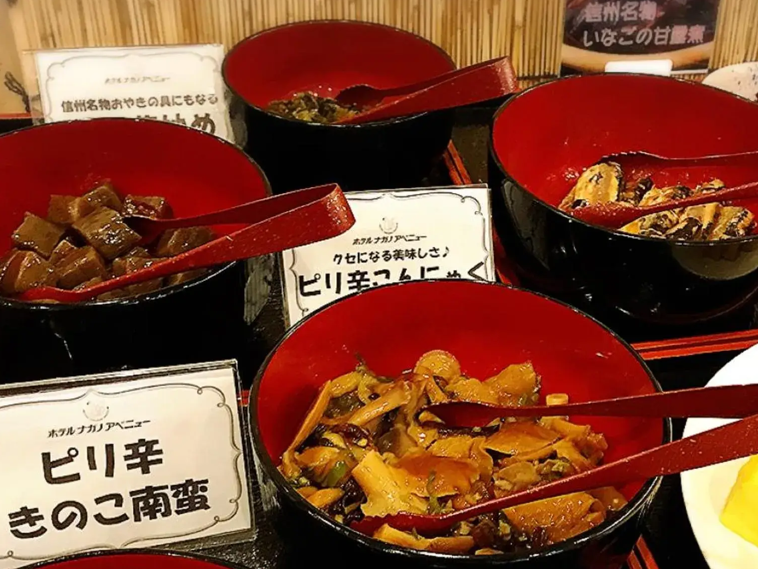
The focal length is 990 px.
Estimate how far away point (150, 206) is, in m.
0.468
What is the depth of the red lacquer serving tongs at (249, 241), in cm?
37.6
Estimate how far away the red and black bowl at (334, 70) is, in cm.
54.8
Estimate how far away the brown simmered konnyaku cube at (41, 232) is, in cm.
43.9
